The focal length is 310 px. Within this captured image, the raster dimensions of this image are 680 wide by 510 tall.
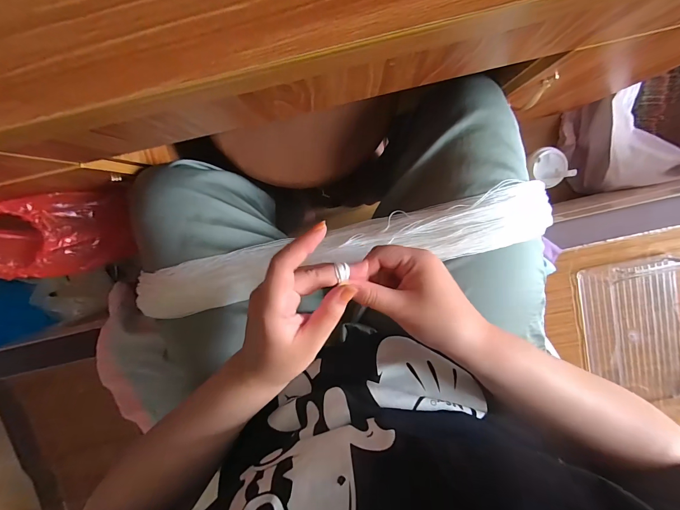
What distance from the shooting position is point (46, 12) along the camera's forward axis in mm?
139

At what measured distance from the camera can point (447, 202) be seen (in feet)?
1.139

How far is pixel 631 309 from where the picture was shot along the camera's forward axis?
1.636 ft

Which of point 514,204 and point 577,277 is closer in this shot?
point 514,204

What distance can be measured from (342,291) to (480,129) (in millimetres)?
245

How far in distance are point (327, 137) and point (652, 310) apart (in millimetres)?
585

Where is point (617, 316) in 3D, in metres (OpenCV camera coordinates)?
(0.448, 0.098, 0.500)

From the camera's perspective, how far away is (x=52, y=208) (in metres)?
0.406

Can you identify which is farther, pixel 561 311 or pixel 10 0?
pixel 561 311

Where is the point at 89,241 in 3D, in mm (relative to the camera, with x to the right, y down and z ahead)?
(-347, -19, 440)

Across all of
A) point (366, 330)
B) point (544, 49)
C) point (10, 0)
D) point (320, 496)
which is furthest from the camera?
point (366, 330)

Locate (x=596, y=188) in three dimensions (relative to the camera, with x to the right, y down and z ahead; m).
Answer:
(0.642, -0.166, 0.769)

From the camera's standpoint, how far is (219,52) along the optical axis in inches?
5.61

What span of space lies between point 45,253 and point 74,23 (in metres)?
0.368

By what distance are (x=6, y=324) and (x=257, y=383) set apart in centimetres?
119.4

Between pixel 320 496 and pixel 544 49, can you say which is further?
pixel 544 49

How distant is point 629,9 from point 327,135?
12.87 inches

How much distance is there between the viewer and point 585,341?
511 millimetres

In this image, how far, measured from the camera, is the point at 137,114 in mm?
168

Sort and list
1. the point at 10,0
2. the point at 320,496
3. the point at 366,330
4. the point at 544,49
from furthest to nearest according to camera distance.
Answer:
the point at 366,330
the point at 544,49
the point at 320,496
the point at 10,0

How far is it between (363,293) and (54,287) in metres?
0.932

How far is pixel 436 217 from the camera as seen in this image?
0.330m

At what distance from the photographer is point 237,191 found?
451 mm
